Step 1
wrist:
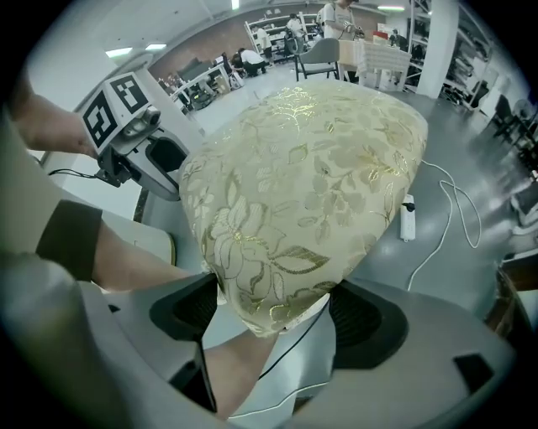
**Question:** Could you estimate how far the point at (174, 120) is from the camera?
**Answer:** 45.2 cm

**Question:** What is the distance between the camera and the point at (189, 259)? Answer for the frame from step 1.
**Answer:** 61.3 cm

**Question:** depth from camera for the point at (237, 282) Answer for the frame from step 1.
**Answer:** 7.4 cm

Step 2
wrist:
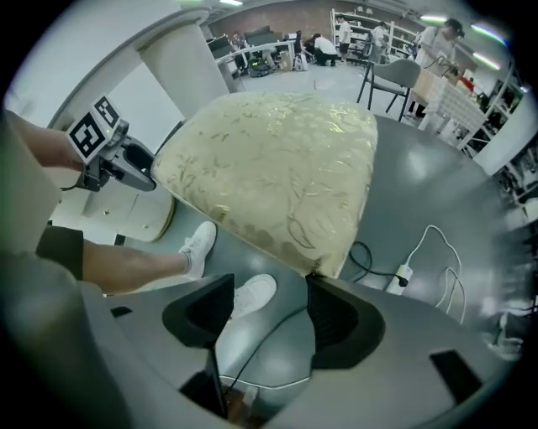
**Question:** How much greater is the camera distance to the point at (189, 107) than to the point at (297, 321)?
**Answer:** 6.8 cm

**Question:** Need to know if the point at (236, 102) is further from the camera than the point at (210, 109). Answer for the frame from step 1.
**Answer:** No

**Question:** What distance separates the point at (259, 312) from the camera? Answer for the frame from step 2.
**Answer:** 41.8 cm

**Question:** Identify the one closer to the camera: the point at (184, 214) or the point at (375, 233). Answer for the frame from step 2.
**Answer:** The point at (375, 233)

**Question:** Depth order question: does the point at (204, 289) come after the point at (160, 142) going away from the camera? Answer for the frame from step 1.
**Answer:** No

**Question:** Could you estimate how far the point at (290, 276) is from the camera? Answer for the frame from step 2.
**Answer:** 45.3 cm

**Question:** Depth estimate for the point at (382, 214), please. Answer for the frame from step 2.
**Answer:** 44.6 cm

